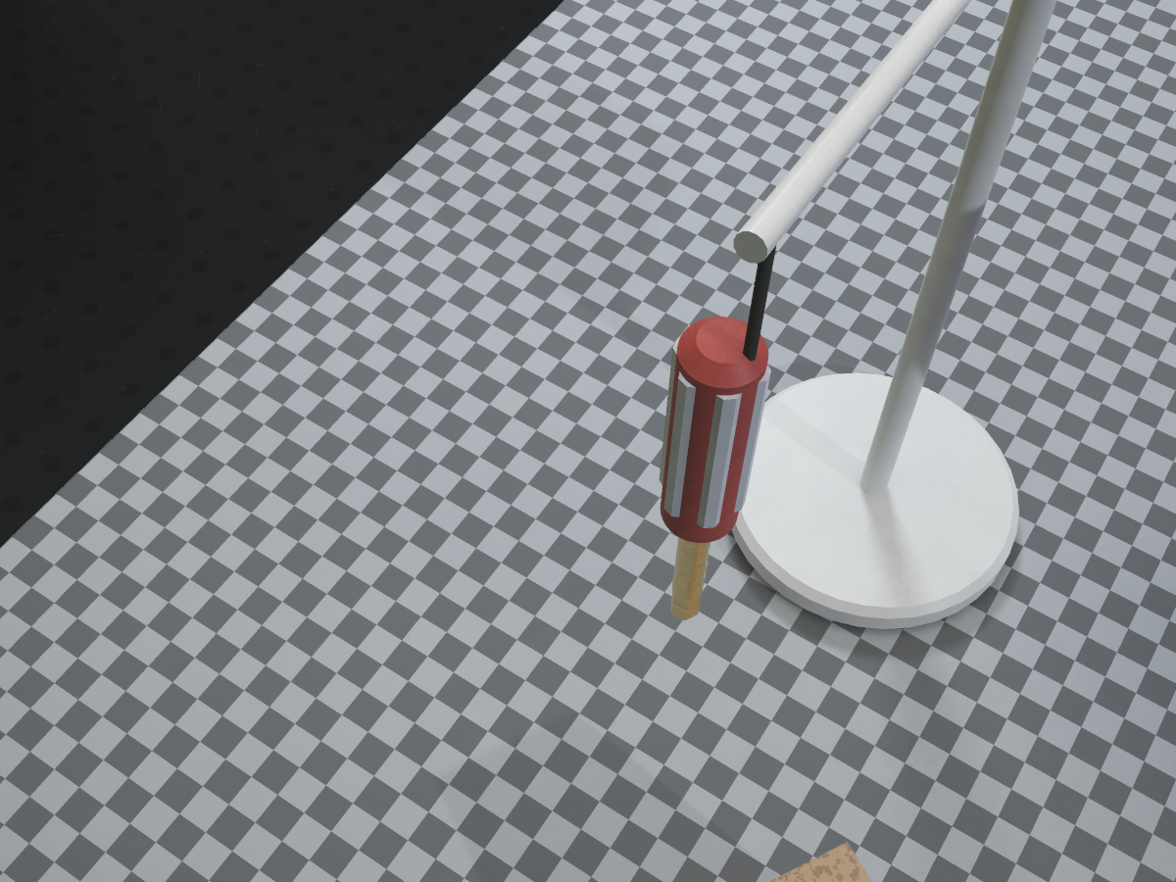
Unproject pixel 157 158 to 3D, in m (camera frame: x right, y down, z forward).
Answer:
(-0.528, -0.347, 1.737)

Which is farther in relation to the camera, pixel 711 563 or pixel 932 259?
pixel 711 563

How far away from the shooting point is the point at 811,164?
21.7 cm

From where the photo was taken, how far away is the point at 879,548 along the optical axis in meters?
0.52

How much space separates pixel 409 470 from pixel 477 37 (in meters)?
1.43

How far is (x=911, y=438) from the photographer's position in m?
0.55

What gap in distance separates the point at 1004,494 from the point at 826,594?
0.08 meters

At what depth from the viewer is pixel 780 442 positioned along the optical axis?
21.67 inches

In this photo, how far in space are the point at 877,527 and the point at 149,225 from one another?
1.34 metres

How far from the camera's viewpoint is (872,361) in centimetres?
59.2

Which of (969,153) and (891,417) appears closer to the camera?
(969,153)

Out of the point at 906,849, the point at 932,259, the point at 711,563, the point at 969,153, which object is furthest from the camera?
the point at 711,563

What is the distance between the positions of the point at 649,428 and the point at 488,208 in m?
0.14

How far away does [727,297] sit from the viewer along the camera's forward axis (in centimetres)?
61.0

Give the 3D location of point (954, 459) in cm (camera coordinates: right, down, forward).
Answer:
(14.1, 0.7, 54.7)

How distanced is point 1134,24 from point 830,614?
39.0 cm

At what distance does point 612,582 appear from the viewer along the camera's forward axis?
53.0 cm

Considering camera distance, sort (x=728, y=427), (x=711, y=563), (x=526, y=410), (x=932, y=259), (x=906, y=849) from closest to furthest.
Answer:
(x=728, y=427), (x=932, y=259), (x=906, y=849), (x=711, y=563), (x=526, y=410)

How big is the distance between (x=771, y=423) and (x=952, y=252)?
0.473ft

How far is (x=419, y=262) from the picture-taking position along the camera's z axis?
0.62 m

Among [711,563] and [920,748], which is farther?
[711,563]

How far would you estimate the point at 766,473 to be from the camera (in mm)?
542

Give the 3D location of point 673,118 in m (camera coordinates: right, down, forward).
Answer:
(0.041, -0.154, 0.674)
